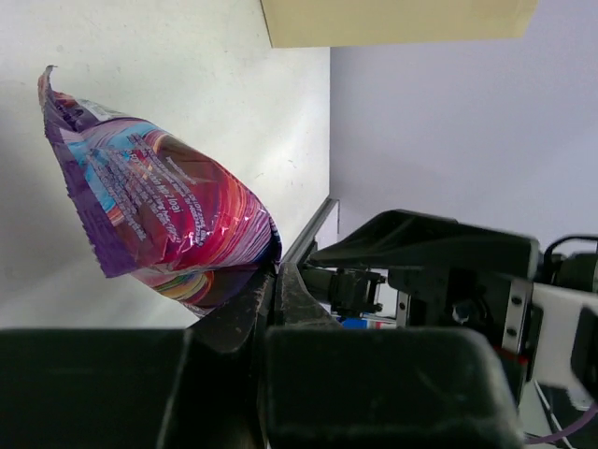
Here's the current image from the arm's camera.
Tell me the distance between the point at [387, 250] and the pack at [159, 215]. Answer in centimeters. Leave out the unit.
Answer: 15.6
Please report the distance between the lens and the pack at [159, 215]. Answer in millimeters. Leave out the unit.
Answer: 109
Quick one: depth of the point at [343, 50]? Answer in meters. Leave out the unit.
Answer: 0.731
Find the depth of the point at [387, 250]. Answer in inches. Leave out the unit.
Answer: 9.0
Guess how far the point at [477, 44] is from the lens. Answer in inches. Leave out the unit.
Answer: 26.0
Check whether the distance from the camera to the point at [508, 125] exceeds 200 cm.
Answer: No
